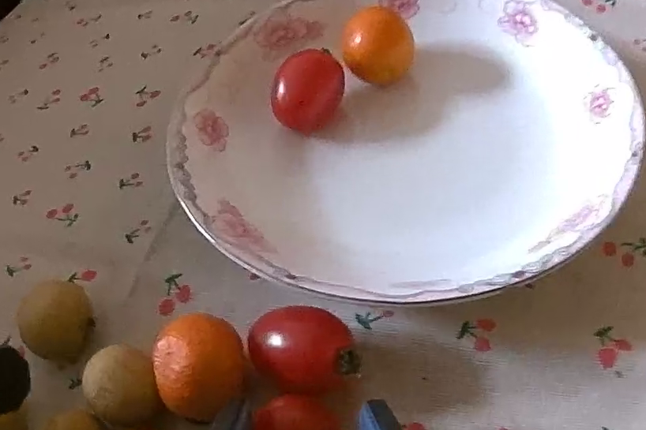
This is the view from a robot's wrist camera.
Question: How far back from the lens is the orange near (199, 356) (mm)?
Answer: 179

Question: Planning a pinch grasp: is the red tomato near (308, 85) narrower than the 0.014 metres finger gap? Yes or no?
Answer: no

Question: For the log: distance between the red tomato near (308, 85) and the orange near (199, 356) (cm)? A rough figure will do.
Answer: 12

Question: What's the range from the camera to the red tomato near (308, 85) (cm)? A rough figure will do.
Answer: 23

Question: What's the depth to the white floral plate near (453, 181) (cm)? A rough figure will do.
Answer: 22

